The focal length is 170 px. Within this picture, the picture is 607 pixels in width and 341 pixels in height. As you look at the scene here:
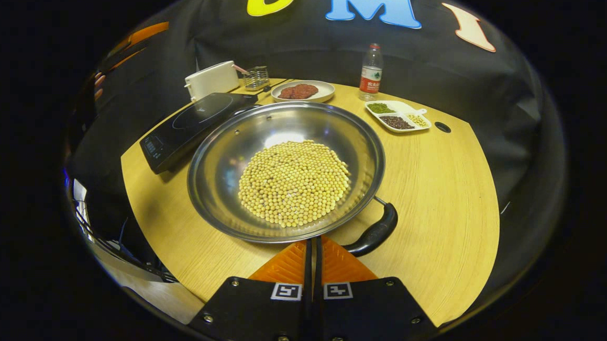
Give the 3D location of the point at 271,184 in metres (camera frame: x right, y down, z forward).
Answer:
(-0.045, 0.022, 0.232)

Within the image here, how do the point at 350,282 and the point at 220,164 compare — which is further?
the point at 220,164

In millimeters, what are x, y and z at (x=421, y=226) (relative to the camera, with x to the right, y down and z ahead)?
(161, 88, 178)

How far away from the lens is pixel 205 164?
21.4 centimetres

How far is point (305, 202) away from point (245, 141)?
0.499ft

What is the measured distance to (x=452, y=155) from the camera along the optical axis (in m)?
0.261

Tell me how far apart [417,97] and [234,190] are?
61.2cm

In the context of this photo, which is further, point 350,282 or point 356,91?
point 356,91

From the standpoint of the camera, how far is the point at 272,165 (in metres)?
0.254

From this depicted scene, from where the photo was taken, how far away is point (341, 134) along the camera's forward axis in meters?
0.248

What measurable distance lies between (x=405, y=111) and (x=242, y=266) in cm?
51.7

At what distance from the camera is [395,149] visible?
29.0cm

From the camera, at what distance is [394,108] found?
384mm

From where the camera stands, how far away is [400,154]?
0.918 ft

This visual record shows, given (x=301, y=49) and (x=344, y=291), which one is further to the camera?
(x=301, y=49)

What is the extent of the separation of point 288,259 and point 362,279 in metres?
0.054

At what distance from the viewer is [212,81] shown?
499mm
